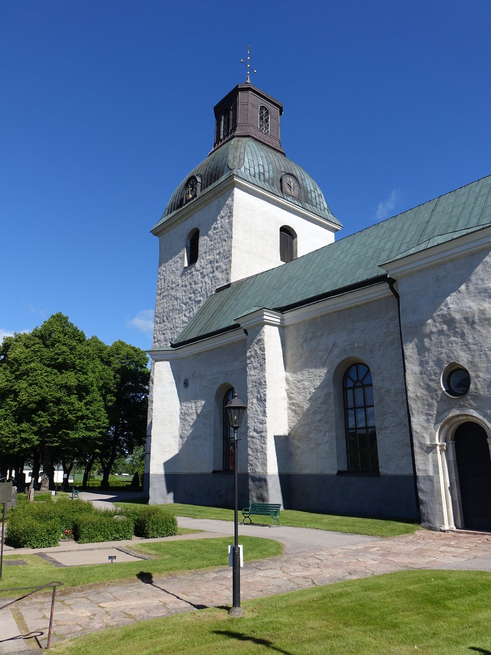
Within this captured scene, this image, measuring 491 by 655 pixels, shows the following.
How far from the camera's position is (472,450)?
468 inches

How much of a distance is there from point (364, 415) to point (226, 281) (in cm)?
1179

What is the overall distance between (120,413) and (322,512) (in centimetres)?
2432

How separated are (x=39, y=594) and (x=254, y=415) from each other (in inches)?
423

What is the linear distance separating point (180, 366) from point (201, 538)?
1265 cm

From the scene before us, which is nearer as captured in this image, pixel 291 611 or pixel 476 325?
pixel 291 611

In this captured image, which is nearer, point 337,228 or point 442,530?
point 442,530

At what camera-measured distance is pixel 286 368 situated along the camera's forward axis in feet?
59.2

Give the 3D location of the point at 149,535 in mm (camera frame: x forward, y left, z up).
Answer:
(12156, 2386, -5174)

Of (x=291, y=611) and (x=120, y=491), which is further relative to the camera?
(x=120, y=491)

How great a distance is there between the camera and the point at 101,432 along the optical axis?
3303cm

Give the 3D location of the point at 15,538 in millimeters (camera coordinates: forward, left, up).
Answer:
(11406, 5390, -4931)

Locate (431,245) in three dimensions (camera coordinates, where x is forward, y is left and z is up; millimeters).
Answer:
(13008, -4969, 2190)

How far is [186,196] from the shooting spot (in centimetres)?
2934

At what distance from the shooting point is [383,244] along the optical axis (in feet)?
56.7

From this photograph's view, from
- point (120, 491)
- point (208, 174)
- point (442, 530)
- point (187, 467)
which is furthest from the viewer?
point (120, 491)

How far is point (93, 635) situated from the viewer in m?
5.41

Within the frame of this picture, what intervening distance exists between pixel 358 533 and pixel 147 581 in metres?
5.97

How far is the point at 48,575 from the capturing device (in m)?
8.16

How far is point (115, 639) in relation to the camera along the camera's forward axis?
524 cm

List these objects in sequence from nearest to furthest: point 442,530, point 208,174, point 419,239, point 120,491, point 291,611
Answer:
point 291,611 < point 442,530 < point 419,239 < point 208,174 < point 120,491

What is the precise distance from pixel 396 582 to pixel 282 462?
33.1 ft

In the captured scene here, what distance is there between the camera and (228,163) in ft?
88.6
